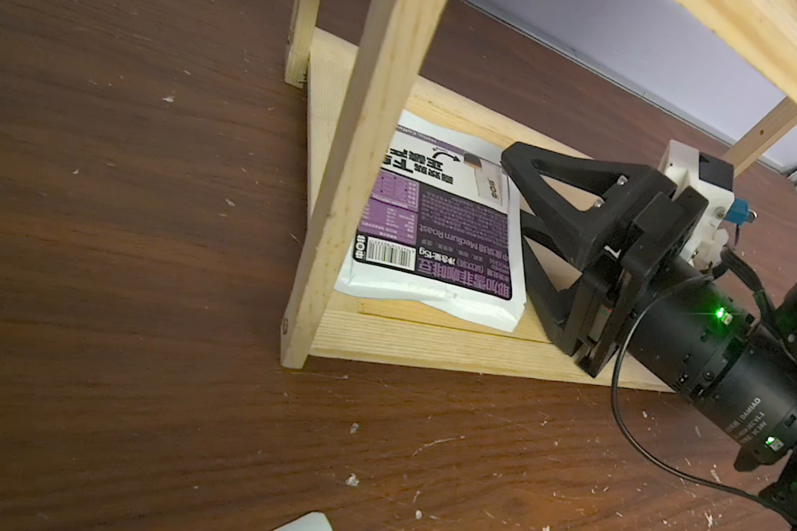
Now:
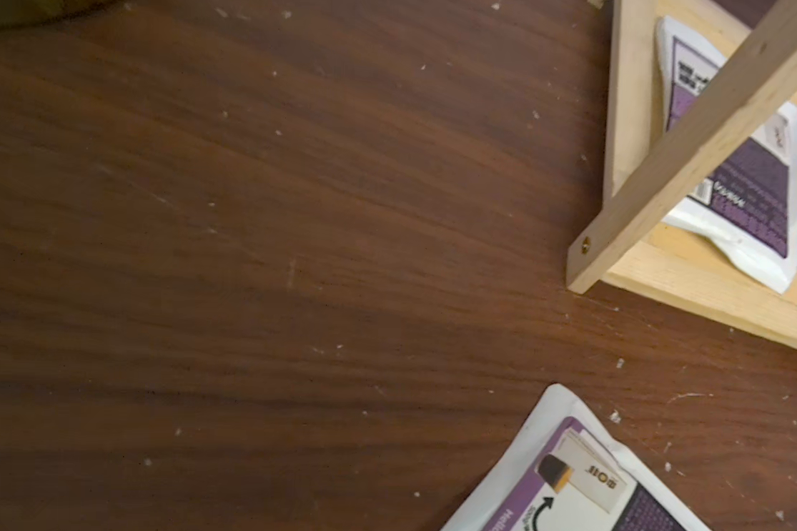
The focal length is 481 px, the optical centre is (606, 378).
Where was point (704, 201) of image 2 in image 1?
[407, 267]
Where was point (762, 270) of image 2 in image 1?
[486, 315]
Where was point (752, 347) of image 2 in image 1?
[505, 383]
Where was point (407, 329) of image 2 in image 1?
[74, 447]
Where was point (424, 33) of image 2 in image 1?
[74, 137]
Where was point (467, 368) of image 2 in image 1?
[159, 471]
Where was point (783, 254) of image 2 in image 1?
[507, 296]
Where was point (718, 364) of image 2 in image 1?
[468, 406]
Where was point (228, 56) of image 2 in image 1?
out of view
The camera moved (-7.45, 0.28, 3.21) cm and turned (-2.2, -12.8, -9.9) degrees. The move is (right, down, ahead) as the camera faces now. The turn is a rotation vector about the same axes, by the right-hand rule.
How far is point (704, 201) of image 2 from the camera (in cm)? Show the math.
Match in image 1: (407, 267)
Lens distortion: small, but non-square pixels can throw off triangulation
Depth by eye ~ 21.6 cm
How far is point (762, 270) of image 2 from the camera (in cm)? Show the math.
Match in image 1: (486, 315)
Lens distortion: small
Corrected for the turn = (486, 315) rotated by (2.2, 12.8, 9.9) degrees = (609, 288)
Parallax in x = 609 - 762 = -153 px
Pixels from centre = 609 - 606 = 3 px
Depth = (focal length * move right - pixels from centre * move ahead) / parallax = (481 * (-7.45) - 3 * 3.21) / (-153) = (-3583.45 - 9.63) / (-153) = -3593.08 / (-153) = 23.5 cm
